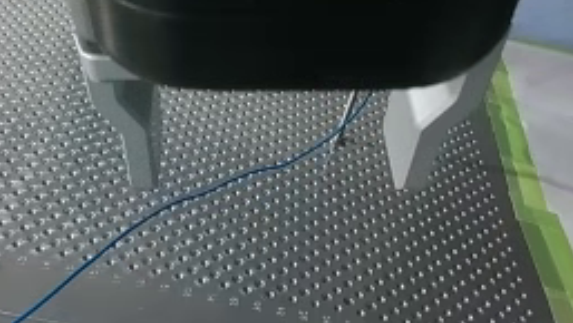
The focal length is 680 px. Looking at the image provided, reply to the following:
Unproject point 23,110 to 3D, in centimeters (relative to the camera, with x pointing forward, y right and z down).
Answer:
(69.0, -27.6, -5.4)

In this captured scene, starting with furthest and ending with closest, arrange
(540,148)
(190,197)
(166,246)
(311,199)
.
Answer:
(540,148), (311,199), (190,197), (166,246)

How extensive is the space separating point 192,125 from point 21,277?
272 mm

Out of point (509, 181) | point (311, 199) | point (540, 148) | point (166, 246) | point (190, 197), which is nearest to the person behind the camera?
point (166, 246)

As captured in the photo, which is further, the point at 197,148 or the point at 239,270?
the point at 197,148

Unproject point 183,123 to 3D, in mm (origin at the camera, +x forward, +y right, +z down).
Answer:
(739, -113, -42)

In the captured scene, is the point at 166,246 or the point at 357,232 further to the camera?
the point at 357,232

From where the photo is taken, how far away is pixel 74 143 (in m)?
0.67

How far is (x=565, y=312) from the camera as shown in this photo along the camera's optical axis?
66.0cm

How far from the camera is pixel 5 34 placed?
31.04 inches

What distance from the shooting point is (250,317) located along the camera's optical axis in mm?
561

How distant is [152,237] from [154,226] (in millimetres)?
15

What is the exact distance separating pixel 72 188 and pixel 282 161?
8.88 inches

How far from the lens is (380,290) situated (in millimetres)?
620

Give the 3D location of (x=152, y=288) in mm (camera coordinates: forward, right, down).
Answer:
(556, -111, 105)

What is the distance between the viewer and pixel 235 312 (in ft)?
1.83

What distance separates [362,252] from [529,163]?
0.996 feet

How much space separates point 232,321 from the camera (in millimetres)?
552

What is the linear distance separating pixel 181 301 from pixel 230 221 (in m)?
0.11

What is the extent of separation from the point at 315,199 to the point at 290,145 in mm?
85

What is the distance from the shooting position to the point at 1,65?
0.74 m

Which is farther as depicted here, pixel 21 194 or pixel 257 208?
pixel 257 208

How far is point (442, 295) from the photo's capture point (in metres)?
0.64
